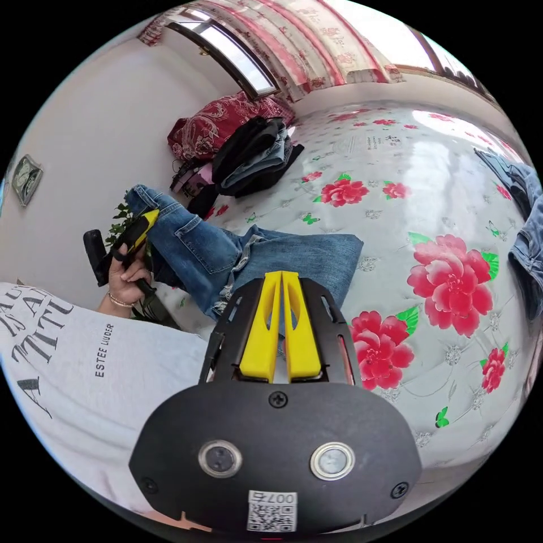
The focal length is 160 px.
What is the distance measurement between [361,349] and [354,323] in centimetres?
5.0

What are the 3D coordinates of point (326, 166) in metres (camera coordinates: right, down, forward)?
(0.230, -0.468, 0.557)

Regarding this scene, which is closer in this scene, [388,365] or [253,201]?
[388,365]

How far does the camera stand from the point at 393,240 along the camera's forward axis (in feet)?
0.951

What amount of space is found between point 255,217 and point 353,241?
42.5cm

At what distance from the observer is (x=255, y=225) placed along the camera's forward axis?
509mm

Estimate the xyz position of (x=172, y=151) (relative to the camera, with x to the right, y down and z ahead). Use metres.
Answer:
(-0.890, -1.114, 0.982)

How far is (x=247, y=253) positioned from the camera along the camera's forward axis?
1.510 ft

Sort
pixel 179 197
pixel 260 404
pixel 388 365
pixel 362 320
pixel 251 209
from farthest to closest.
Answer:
pixel 179 197, pixel 251 209, pixel 362 320, pixel 388 365, pixel 260 404

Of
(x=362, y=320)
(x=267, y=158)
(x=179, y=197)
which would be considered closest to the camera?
(x=362, y=320)

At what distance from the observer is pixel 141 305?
1.033 metres

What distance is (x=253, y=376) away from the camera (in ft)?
0.194

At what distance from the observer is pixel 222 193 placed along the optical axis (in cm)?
71.6

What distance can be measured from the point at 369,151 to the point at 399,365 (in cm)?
75.8

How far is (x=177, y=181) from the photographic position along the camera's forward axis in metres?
1.003

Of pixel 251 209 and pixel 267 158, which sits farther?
pixel 251 209

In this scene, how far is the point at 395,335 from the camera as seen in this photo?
217 mm

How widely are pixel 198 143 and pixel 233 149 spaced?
639 millimetres

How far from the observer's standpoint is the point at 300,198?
53.0cm

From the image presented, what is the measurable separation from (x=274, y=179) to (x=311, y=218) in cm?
35.9

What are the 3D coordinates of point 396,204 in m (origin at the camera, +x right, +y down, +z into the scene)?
(0.332, -0.192, 0.320)

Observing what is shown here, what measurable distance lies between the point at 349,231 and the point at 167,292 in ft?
2.805

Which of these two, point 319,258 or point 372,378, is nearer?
point 372,378
